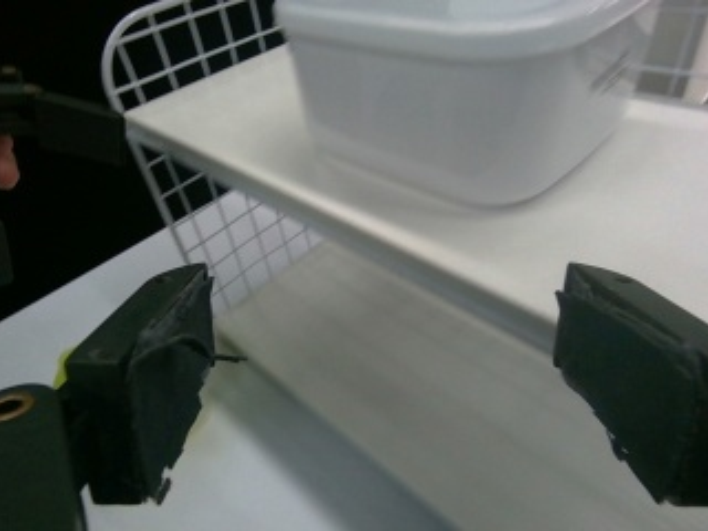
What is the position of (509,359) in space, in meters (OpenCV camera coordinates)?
(0.111, 0.067, 0.344)

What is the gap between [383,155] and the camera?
18.5 centimetres

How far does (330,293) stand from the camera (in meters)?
0.420

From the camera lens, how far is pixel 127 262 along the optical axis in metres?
0.522

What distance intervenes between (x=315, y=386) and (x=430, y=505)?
114mm

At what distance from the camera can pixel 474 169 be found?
0.159 metres

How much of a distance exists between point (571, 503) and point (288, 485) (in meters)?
0.171

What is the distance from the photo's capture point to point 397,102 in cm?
16.1

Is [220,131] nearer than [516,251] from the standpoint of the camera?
No

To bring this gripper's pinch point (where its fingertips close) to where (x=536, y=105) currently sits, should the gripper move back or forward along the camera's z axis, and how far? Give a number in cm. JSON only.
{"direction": "forward", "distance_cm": 2.8}

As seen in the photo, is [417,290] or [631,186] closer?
[631,186]

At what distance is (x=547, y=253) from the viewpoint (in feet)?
0.505

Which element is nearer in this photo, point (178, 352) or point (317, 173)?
point (178, 352)

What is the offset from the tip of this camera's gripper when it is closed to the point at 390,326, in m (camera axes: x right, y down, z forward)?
(0.022, 0.040, 0.269)

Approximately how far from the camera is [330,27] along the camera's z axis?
0.533 feet

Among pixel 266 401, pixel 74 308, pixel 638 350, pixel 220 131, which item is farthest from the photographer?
pixel 74 308

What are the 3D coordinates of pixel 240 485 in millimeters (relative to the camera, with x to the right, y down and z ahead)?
(-76, 147, 317)

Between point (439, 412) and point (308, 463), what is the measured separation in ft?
0.310

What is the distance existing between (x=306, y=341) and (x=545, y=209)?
0.249 meters

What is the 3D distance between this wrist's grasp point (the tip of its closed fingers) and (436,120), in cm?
7.1

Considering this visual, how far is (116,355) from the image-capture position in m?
0.062

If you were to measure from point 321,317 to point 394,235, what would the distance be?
0.242 meters

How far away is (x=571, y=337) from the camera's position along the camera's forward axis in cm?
9.5

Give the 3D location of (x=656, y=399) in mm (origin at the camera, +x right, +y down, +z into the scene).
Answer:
(46, 20, 73)

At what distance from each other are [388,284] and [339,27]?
0.277 m

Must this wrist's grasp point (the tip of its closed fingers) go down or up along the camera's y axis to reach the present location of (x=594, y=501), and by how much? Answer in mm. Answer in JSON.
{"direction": "down", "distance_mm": 123}

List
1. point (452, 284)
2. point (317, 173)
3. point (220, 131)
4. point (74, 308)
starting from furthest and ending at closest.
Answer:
point (74, 308) → point (220, 131) → point (317, 173) → point (452, 284)
